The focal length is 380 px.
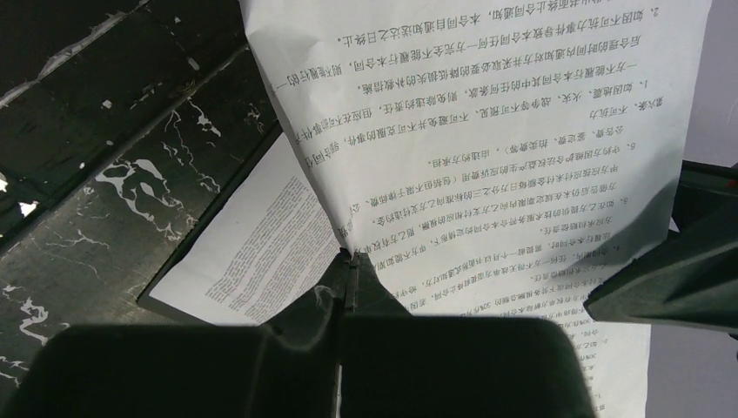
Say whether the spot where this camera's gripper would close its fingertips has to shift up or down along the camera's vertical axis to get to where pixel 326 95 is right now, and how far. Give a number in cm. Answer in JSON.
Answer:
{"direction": "up", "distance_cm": 5.7}

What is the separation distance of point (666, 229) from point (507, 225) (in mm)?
91

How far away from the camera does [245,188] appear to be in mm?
392

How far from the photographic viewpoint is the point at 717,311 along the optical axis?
0.175 metres

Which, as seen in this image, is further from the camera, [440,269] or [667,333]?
[667,333]

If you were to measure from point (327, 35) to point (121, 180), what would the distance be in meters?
0.275

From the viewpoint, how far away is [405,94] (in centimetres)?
13.3

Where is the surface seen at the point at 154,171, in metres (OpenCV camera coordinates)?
(-0.190, -0.036, 0.330)

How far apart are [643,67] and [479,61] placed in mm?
66

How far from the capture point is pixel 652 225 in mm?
184

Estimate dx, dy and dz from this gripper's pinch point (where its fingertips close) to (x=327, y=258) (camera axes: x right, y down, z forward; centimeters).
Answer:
(-4.8, 4.2, 35.3)

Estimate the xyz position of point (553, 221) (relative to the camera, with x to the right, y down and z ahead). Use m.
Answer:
(0.083, 0.004, 0.170)

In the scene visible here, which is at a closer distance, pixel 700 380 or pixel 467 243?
pixel 467 243

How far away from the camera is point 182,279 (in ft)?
1.219

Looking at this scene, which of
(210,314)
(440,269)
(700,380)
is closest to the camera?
(440,269)

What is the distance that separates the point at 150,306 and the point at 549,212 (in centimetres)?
36.0

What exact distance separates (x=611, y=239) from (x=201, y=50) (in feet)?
1.124

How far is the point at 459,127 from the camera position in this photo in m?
0.141

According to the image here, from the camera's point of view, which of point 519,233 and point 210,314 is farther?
point 210,314

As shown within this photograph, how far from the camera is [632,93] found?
14.7 centimetres

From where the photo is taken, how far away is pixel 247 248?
1.362 feet

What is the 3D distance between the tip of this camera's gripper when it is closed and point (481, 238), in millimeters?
59

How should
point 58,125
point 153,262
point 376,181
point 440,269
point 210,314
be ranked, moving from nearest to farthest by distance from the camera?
point 376,181, point 440,269, point 58,125, point 153,262, point 210,314

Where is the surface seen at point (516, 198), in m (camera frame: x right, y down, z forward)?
(0.062, -0.006, 0.160)

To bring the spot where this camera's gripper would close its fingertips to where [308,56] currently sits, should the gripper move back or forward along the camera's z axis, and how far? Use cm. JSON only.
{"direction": "back", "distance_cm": 2.6}

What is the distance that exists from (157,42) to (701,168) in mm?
378

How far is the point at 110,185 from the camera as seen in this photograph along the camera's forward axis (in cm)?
31.0
